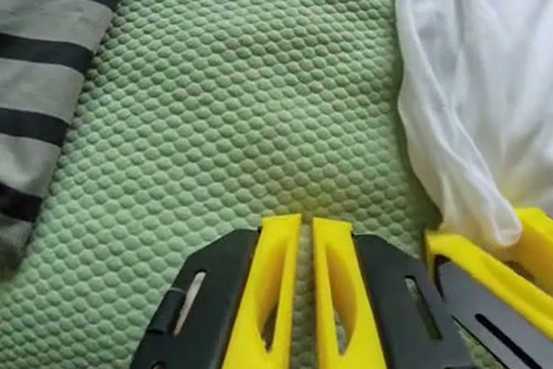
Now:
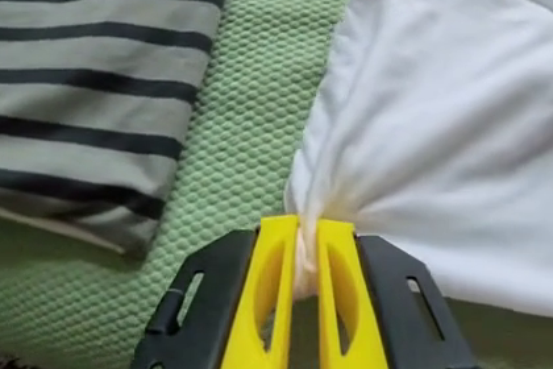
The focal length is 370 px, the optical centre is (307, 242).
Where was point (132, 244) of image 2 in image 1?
[2, 250]
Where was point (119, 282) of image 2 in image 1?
out of view
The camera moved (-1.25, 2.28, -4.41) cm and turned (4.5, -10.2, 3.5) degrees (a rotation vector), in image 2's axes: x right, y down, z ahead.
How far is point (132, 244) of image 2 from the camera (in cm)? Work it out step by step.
Same point in image 1: (2, 250)
Lens distortion: too large to triangulate
Estimated depth ≈ 20.5 cm
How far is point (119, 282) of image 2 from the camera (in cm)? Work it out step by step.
Same point in image 1: out of view, so can't triangulate
Estimated depth ≈ 21.3 cm
